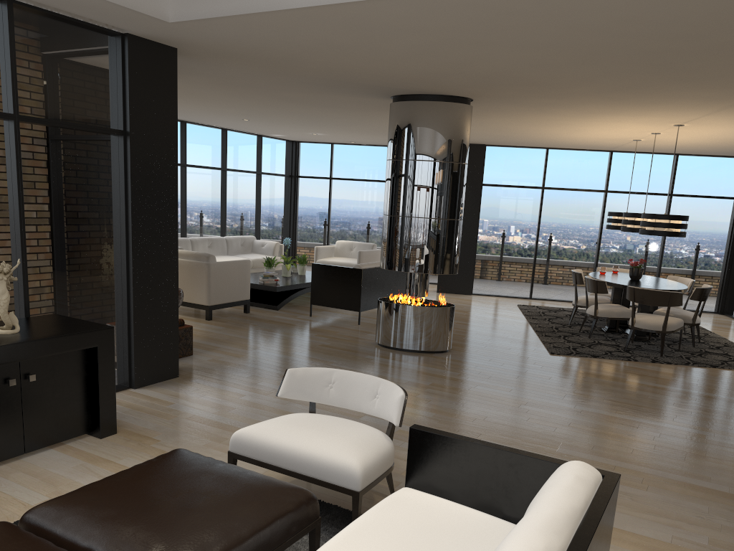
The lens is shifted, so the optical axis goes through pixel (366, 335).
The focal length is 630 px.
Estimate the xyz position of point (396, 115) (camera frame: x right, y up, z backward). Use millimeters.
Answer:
(308, 2339, -6723)

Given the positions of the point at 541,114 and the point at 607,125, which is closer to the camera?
the point at 541,114

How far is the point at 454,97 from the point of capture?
653 centimetres

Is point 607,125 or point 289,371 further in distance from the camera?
point 607,125

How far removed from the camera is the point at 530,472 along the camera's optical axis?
7.70 ft

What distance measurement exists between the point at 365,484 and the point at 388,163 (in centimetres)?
469

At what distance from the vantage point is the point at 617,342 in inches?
324

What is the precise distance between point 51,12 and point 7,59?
1.52ft

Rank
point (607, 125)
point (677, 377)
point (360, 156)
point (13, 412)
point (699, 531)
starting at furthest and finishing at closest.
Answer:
point (360, 156) > point (607, 125) > point (677, 377) > point (13, 412) > point (699, 531)

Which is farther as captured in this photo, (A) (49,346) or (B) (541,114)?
(B) (541,114)

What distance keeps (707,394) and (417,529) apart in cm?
494

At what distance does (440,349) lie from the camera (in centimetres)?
709

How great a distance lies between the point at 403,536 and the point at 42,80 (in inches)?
155

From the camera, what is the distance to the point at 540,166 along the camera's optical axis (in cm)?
1139

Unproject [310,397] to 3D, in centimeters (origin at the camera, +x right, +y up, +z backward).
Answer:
(-33, -35, -365)

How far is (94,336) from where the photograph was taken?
400 cm

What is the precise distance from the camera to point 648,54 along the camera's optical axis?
438 cm

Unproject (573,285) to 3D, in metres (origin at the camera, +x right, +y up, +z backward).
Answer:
(3.82, 0.93, -11.73)

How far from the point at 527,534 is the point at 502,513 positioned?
77 centimetres

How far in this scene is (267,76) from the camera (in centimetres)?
605

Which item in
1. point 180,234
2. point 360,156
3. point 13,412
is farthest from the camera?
point 360,156

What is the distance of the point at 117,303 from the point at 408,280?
323 cm

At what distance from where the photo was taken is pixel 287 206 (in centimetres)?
1324
